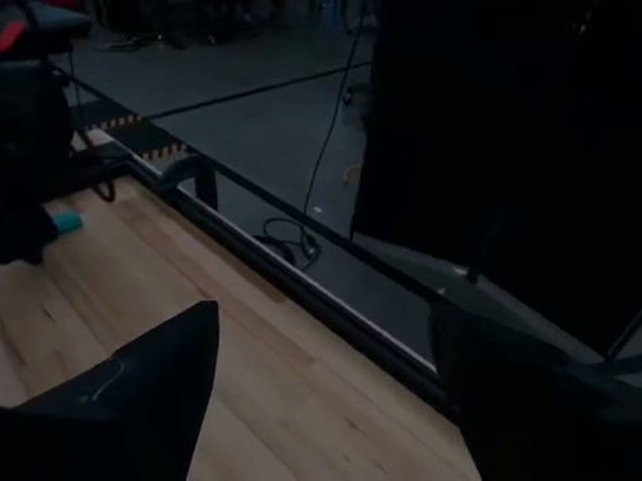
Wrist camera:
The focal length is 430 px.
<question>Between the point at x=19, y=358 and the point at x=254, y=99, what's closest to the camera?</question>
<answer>point at x=19, y=358</answer>
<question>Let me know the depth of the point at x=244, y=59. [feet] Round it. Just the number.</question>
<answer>13</answer>
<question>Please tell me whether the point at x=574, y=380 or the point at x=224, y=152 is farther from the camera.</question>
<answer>point at x=224, y=152</answer>
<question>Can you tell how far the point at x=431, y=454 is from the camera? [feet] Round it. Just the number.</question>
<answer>1</answer>
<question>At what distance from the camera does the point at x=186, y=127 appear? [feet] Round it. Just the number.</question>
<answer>9</answer>
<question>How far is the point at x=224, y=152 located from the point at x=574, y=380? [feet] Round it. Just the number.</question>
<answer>8</answer>
